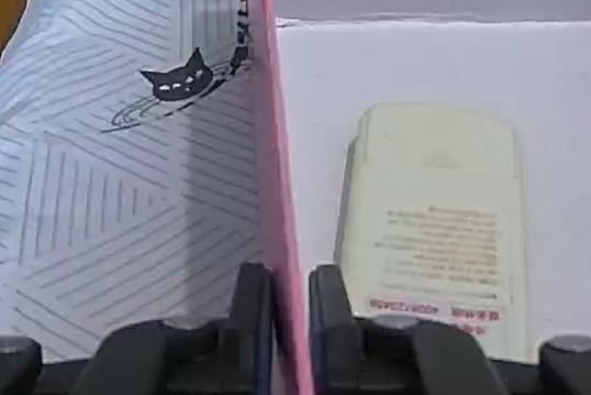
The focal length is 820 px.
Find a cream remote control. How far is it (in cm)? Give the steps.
Location: (433, 217)
Opposite edges: (337, 229), (524, 229)
Apparent size = 524 - 337 = 187 px
Physical size ≈ 5.5 cm
Depth = focal length * physical size / apparent size = 820 * 5.5 / 187 = 24.1 cm
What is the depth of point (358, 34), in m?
0.32
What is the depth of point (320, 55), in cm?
31.3
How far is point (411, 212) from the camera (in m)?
0.24
